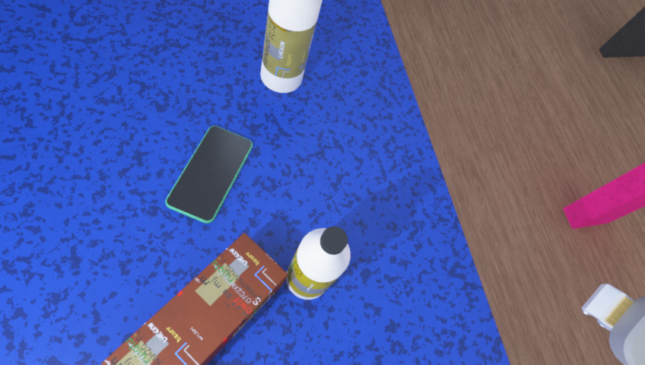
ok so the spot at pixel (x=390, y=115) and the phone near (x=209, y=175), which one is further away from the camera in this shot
the spot at pixel (x=390, y=115)
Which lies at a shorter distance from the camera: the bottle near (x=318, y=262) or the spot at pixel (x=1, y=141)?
the bottle near (x=318, y=262)
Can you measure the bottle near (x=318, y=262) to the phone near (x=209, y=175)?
~26.0 cm
